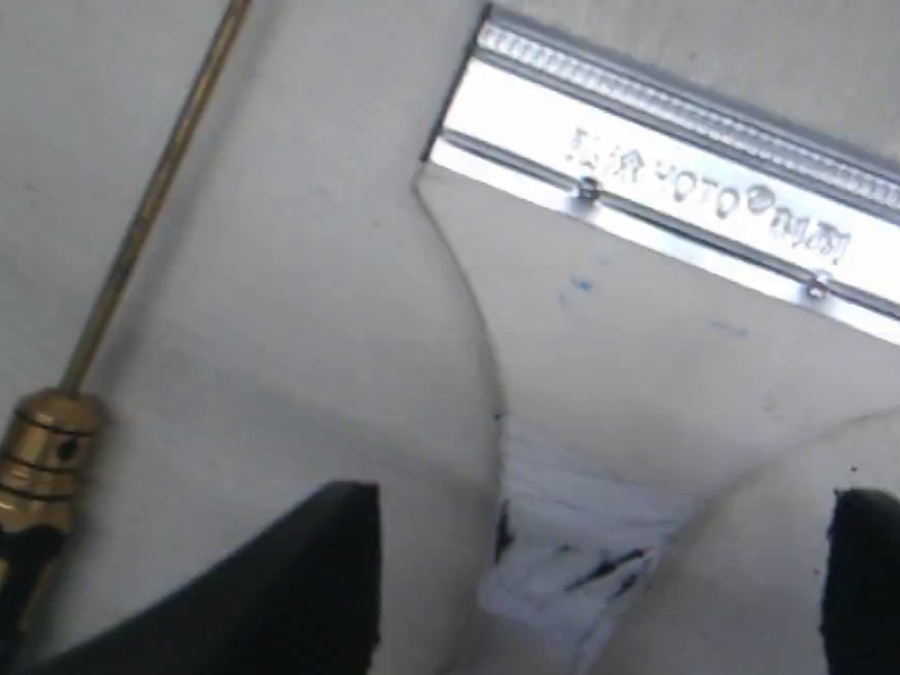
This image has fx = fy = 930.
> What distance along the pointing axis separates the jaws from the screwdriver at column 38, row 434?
3.0 centimeters.
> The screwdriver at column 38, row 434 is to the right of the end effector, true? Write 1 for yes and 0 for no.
0
